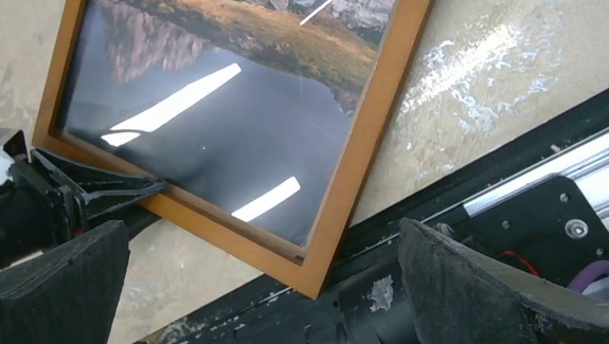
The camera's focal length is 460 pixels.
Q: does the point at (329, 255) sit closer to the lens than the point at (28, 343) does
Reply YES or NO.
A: NO
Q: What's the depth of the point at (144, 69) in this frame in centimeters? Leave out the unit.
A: 41.9
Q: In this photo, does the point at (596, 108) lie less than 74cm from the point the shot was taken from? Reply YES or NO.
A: YES
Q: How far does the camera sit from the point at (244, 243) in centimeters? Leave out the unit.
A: 37.7
